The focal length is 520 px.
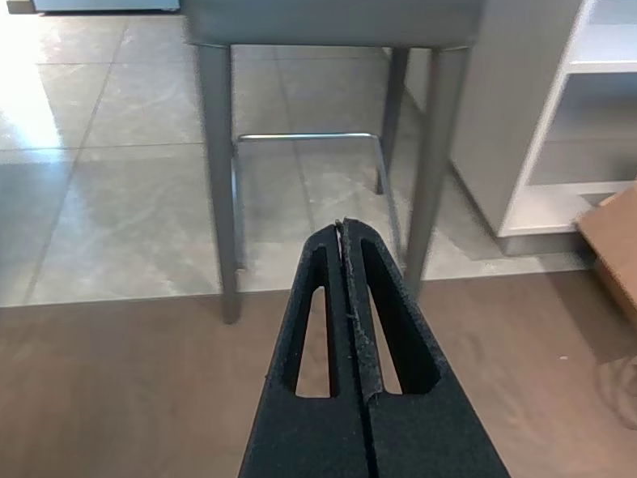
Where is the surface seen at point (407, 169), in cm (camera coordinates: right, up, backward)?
(25.1, 19.6, -150.2)

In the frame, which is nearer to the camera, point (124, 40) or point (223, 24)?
point (223, 24)

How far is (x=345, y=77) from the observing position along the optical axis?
77.32 inches

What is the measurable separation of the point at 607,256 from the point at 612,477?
0.407 m

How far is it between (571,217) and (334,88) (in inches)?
39.86

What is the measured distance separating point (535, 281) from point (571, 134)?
47.2 cm

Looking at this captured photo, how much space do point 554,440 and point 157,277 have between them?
0.834 m

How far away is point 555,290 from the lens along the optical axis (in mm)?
1164

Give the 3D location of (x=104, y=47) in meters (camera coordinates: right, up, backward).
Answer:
(-0.853, 0.762, -2.067)

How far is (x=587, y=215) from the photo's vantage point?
1.105m

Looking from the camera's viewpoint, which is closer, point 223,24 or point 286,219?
point 223,24

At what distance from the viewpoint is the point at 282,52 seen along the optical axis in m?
2.109

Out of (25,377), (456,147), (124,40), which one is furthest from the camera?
(124,40)

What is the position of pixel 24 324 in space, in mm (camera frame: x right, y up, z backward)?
(-586, -170, -1008)

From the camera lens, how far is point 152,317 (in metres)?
1.040

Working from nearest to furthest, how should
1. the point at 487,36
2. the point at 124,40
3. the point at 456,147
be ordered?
the point at 487,36 → the point at 456,147 → the point at 124,40

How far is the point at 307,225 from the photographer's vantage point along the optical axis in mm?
1286

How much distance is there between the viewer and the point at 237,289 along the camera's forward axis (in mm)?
991

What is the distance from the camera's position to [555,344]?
41.25 inches

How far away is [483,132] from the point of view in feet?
3.860

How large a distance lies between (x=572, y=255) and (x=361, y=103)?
880mm

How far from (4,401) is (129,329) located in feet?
0.806

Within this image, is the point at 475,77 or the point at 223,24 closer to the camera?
the point at 223,24
